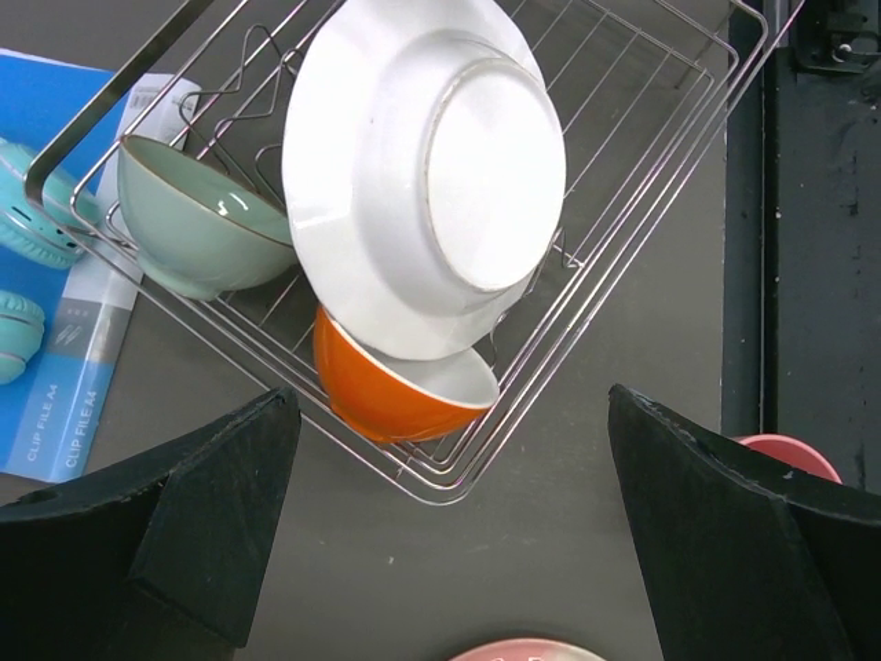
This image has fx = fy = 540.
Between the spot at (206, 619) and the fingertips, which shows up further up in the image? The fingertips are further up in the image.
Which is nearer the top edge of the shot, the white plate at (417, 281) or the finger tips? The white plate at (417, 281) is nearer the top of the shot than the finger tips.
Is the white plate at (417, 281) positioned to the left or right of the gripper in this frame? Left, that's it.
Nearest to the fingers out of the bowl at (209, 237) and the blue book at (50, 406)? The closer one is the bowl.
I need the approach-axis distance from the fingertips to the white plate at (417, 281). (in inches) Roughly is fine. 4 in.
